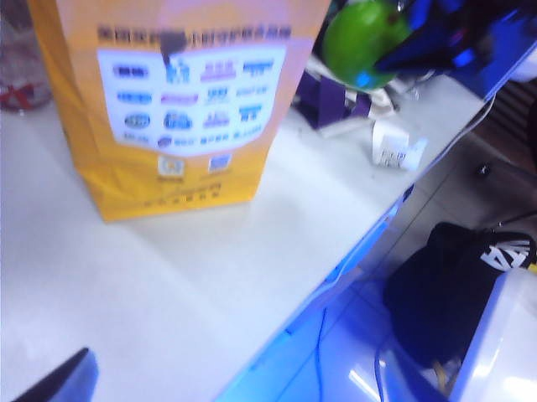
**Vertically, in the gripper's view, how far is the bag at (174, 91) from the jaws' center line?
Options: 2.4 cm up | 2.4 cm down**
2.4 cm up

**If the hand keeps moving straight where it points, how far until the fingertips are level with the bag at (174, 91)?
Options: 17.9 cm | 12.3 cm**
17.9 cm

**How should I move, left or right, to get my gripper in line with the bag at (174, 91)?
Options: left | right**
left

